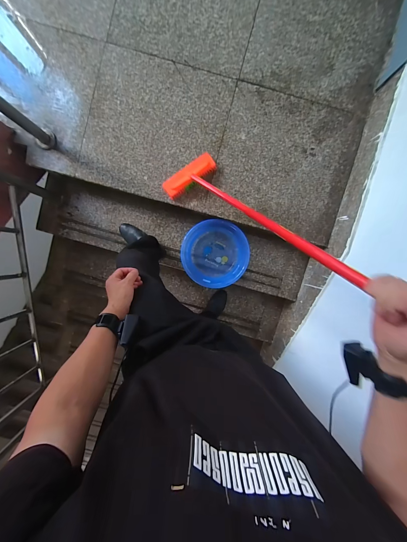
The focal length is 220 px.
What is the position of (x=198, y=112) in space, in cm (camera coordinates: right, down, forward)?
(-2.4, -69.1, 97.7)

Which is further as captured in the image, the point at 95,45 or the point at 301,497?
the point at 95,45

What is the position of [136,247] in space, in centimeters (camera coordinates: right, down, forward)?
(-25.0, -8.8, 83.5)

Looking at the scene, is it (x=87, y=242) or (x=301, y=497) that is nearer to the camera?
(x=301, y=497)

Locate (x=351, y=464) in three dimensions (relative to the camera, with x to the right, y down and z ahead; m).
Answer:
(0.196, 0.256, 0.297)

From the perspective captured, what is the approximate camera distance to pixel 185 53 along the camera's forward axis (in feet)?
3.135

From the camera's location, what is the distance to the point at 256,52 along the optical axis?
95.4 centimetres

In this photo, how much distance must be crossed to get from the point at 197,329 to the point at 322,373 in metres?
0.736

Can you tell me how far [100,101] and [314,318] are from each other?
1.337 meters

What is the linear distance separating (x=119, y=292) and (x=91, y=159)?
0.774 meters

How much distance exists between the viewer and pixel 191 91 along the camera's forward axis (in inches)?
38.22

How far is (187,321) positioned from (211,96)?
3.232 feet

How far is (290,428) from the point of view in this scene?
293mm

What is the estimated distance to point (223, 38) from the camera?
95.2 centimetres

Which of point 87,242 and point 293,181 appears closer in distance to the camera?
point 293,181

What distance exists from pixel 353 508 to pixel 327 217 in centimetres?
100.4

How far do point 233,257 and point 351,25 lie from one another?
1.097 m

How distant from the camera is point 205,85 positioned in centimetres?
96.8

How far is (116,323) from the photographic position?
1.592 ft

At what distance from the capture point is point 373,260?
0.747 meters

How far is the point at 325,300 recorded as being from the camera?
959 mm
